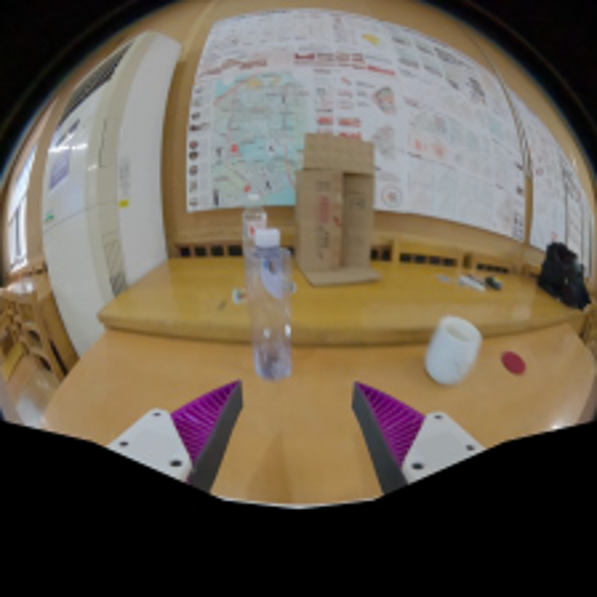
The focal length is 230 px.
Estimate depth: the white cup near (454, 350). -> Approximately 0.305 meters.
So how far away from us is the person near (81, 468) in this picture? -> Not found.
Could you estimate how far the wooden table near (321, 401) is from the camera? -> Approximately 0.325 meters.
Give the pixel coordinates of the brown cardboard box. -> (337, 211)
